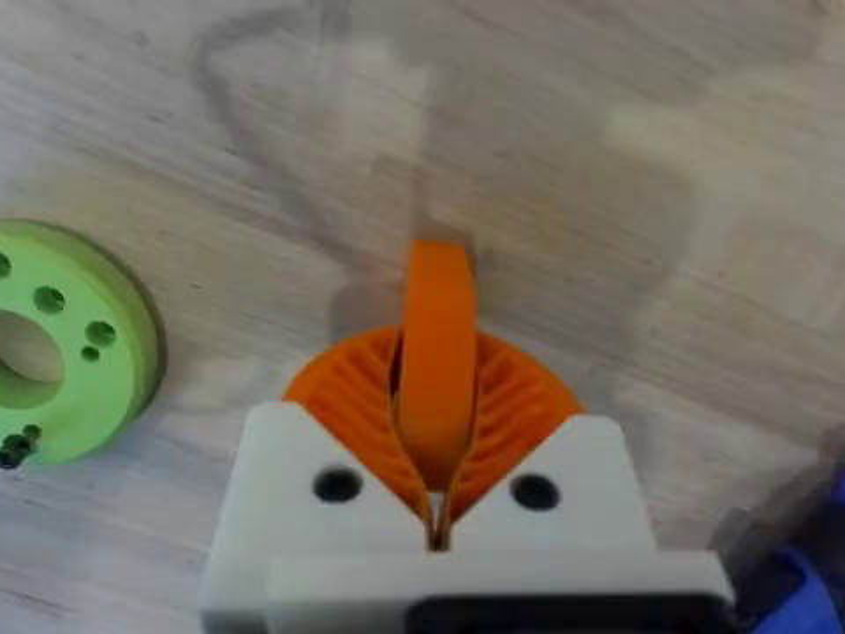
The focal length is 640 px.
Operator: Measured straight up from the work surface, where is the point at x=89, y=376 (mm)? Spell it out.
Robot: nineteen millimetres
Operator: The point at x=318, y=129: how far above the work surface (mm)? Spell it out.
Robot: zero millimetres
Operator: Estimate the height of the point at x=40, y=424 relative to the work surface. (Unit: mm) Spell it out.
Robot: nineteen millimetres
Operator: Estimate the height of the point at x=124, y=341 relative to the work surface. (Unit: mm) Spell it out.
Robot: nineteen millimetres
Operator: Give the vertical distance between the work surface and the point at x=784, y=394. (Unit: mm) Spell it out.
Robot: zero millimetres
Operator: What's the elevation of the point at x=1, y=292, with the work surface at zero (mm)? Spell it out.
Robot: nineteen millimetres
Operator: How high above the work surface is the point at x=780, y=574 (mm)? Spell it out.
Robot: twenty-eight millimetres
